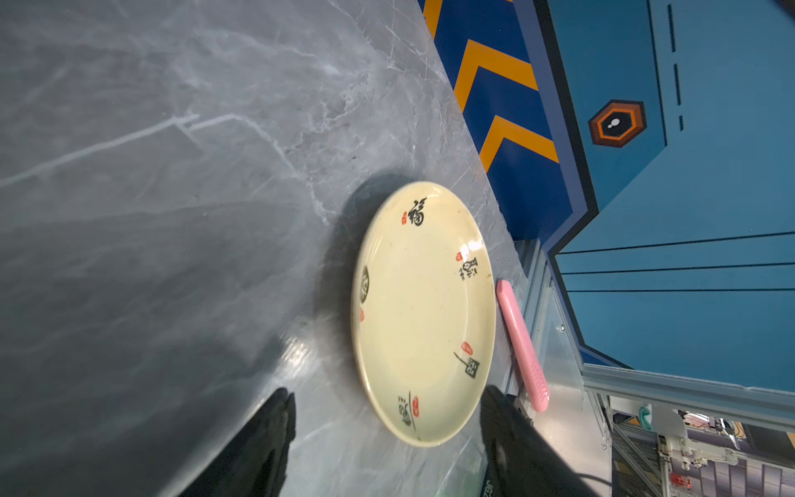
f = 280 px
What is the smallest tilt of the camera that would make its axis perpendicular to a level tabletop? 48 deg.
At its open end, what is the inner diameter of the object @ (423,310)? 14.4 cm.
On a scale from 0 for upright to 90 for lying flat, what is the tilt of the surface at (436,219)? 67 deg.
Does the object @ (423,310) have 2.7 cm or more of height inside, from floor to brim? No.
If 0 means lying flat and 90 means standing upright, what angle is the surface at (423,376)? 7 deg.
